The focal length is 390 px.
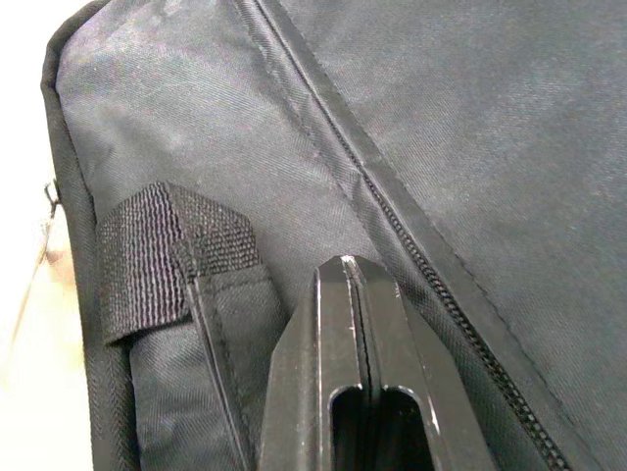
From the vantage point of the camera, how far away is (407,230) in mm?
96

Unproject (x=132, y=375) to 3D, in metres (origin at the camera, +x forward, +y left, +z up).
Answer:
(0.094, 0.044, -0.034)

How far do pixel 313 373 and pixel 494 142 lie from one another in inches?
3.11

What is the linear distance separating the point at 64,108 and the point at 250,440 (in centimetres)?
14.9

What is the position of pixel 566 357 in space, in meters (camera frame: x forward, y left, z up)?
(0.080, -0.053, -0.025)

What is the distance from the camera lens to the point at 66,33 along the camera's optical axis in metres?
0.18

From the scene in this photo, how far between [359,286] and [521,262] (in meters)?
0.04

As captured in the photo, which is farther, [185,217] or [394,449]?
[185,217]

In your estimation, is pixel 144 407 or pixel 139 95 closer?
pixel 144 407

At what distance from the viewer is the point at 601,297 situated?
3.29 inches

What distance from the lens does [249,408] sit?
7.9cm

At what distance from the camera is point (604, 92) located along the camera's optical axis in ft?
0.34

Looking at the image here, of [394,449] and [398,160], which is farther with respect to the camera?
[398,160]

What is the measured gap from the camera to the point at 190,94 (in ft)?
0.45

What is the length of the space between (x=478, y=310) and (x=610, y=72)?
3.11 inches

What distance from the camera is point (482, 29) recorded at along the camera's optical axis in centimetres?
11.7

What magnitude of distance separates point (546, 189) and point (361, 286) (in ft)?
0.18

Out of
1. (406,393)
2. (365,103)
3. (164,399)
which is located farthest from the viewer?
(365,103)

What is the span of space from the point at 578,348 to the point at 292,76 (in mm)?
109

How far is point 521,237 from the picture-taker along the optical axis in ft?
0.30

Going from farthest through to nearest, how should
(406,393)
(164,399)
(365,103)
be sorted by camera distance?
1. (365,103)
2. (164,399)
3. (406,393)

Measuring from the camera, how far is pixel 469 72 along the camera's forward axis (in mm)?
113

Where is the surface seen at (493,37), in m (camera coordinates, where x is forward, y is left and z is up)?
(0.116, -0.055, 0.060)
